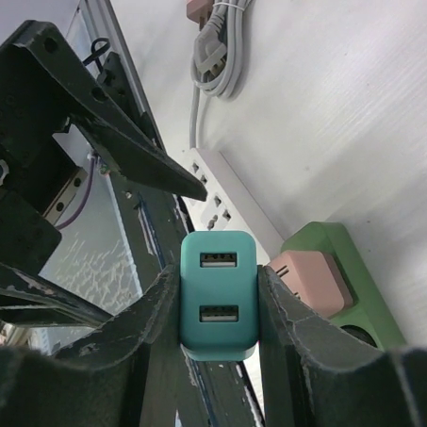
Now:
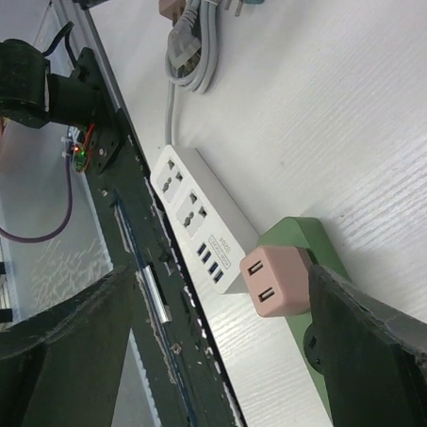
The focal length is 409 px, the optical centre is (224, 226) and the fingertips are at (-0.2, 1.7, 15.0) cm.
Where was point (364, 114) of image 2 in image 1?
[392, 119]
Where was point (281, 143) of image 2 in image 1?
[306, 148]
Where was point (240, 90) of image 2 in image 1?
[265, 95]
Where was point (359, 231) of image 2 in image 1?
[386, 237]
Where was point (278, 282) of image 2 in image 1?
[304, 287]
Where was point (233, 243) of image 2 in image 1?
[257, 247]
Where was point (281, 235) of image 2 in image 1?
[306, 239]
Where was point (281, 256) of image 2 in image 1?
[307, 261]
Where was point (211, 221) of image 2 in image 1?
[235, 225]
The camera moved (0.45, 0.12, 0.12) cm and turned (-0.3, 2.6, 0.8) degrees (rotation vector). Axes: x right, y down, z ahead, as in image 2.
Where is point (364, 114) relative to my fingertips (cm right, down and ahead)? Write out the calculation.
In image 1: (392, 119)
Lens distortion: small
Without the rotation = (392, 119) rotated by (0.3, -2.6, -0.8) degrees = (369, 116)
Shift in x = 369 - 364 = 5 px, too small to triangulate
Depth ≈ 28.3 cm
Right of the camera = (x - centre x) × depth / focal length = (364 - 224) × 28.3 / 409 = 9.7 cm
Down from the camera = (y - centre y) × depth / focal length = (114 - 226) × 28.3 / 409 = -7.7 cm
Offset = (right, down, depth) - fingertips = (9.7, -7.7, 28.3) - (-0.2, 1.7, 15.0) = (9.9, -9.4, 13.3) cm
Between the fingers? no
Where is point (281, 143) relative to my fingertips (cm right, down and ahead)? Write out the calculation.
In image 1: (306, 148)
Lens distortion: small
Without the rotation = (306, 148) rotated by (0.3, -2.6, -0.8) degrees = (286, 145)
Shift in x = 286 - 281 = 5 px, too small to triangulate
Depth ≈ 33.5 cm
Right of the camera = (x - centre x) × depth / focal length = (281 - 224) × 33.5 / 409 = 4.7 cm
Down from the camera = (y - centre y) × depth / focal length = (143 - 226) × 33.5 / 409 = -6.8 cm
Offset = (right, down, depth) - fingertips = (4.7, -6.8, 33.5) - (-0.2, 1.7, 15.0) = (4.9, -8.5, 18.5) cm
Between the fingers? no
